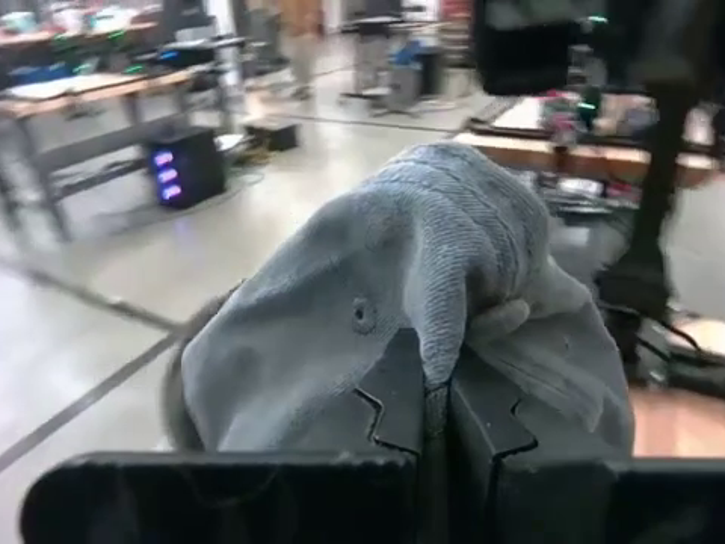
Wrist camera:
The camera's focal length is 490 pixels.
Checking: how far is the spot at pixel (117,73) from my camera right now (m)? A rough figure will do. Number only. -> 3.5
What's the camera's distance to the spot at pixel (80,148) (m)? A rough figure will do. Number only. -> 3.3
Which of the spot at pixel (27,275) and the spot at pixel (129,82) is at the greater distance from the camera? -> spot at pixel (129,82)
Guess how far the spot at pixel (17,253) is from the lens. I need it in m. A rough figure will do. Number only. -> 3.1
Could you tell me how far apart the spot at pixel (129,82) and the spot at pixel (117,73) really are (m)? A rough figure will do. Number only. -> 0.3
For my depth test, please say which of the spot at pixel (411,94) and the spot at pixel (206,377) is the farther object. -> spot at pixel (411,94)
How far is the spot at pixel (411,94) from the spot at pixel (206,377) (m)? A rough figure will do. Number only. -> 5.5
